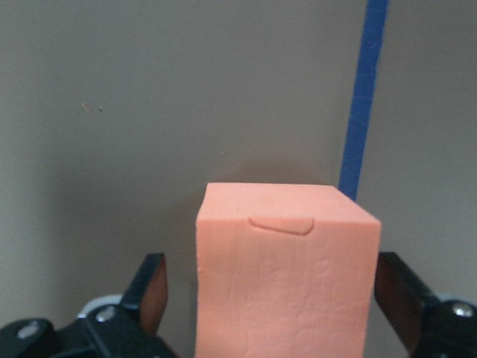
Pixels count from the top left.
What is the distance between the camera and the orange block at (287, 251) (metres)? Roughly 0.115 m.
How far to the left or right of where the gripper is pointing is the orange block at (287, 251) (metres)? Around 0.003 m to the right.
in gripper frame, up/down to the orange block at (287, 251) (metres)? Moving 0.023 m up aligns it.
